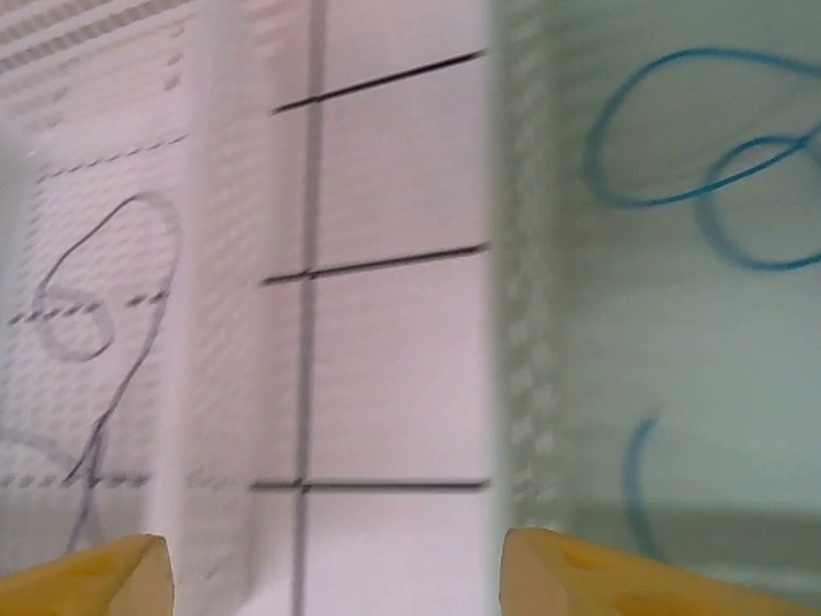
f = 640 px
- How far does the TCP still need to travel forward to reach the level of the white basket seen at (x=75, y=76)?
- 33.6 cm
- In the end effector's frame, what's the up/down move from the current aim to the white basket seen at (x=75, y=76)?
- 3.9 cm up
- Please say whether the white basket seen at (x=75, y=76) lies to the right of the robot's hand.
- no
